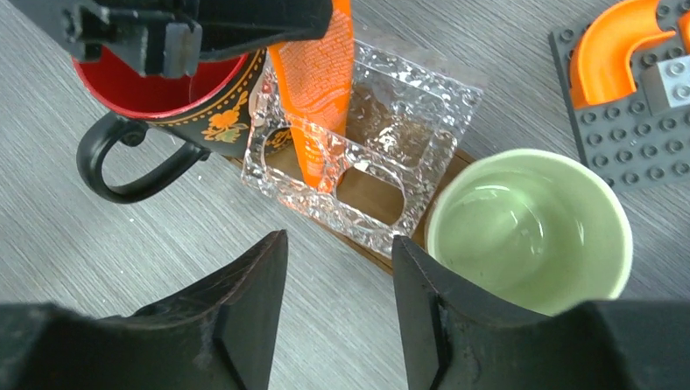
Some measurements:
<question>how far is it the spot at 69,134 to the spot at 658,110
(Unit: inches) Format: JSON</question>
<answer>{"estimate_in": 18.8}</answer>
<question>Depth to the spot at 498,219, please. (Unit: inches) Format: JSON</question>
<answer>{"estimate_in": 10.0}</answer>
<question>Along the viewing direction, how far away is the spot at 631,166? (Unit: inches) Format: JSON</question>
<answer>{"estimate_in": 10.4}</answer>
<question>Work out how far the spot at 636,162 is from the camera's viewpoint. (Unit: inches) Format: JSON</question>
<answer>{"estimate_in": 10.4}</answer>
